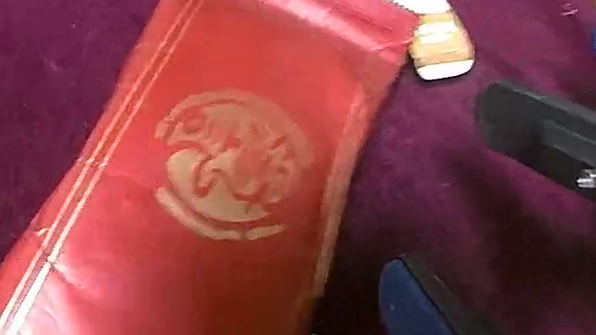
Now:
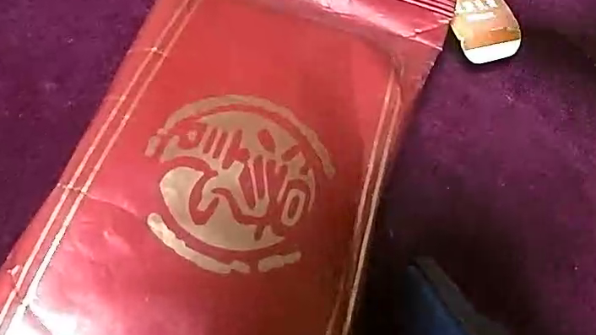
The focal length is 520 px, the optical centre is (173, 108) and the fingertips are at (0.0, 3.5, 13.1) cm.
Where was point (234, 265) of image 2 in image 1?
[227, 233]
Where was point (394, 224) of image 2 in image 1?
[356, 209]
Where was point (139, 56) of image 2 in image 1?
[148, 50]
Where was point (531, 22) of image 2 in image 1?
[481, 46]
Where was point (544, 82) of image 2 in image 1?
[486, 100]
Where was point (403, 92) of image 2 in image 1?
[368, 99]
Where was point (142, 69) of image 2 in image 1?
[152, 62]
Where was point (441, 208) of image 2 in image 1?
[396, 201]
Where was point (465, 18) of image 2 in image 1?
[420, 39]
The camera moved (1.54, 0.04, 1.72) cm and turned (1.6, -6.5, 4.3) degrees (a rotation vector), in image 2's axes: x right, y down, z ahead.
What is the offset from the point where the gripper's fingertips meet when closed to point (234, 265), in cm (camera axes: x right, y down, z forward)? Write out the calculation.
Match in image 1: (227, 233)
Lens distortion: small
With the camera's turn undone = (227, 233) rotated by (-1.6, 6.5, -4.3) degrees = (298, 244)
Parallax in x = 298 - 234 = 64 px
Pixels from centre = 298 - 173 = 125 px
Depth = (focal length * move right - pixels from centre * move ahead) / parallax = (520 * 1.54 - 125 * 1.72) / 64 = (800.8 - 215) / 64 = 585.8 / 64 = 9.2 cm
Right of the camera = (x - centre x) * depth / focal length = (234 - 173) * 9.2 / 520 = 1.1 cm
Down from the camera = (y - centre y) * depth / focal length = (265 - 108) * 9.2 / 520 = 2.8 cm
Offset = (right, down, depth) - fingertips = (1.1, 2.8, 9.2) - (0.0, 3.5, 13.1) = (1.1, -0.7, -3.9) cm
If I closed now, would that point be between the fingertips? maybe
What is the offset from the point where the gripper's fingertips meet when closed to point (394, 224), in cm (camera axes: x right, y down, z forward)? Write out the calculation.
Match in image 1: (356, 209)
Lens distortion: too large to triangulate
Estimated depth ~ 11.8 cm
Right of the camera ~ 5.5 cm
Down from the camera ~ 2.9 cm
Offset = (right, down, depth) - fingertips = (5.5, 2.9, 11.8) - (0.0, 3.5, 13.1) = (5.5, -0.6, -1.3) cm
If I closed now, would that point be between the fingertips? no
